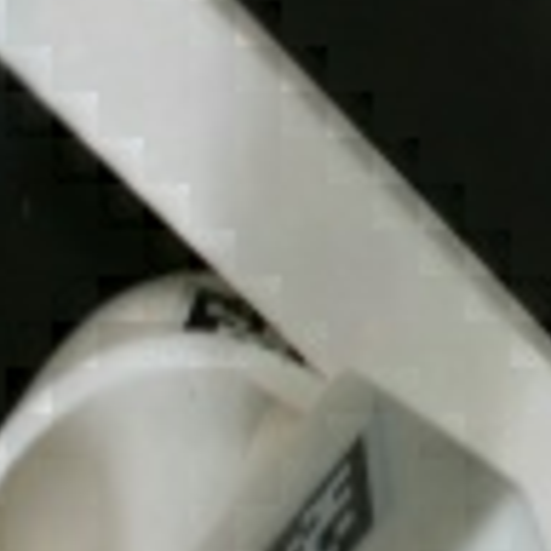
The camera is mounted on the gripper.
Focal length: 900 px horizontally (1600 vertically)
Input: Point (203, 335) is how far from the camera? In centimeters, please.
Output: 14.8 centimeters
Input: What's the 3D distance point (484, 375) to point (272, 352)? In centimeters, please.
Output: 3.5 centimeters
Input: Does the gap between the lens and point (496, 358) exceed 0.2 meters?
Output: No
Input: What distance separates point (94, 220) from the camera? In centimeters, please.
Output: 17.8 centimeters
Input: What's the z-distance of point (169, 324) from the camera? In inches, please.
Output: 6.1 inches
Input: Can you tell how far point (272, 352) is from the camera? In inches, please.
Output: 5.8 inches
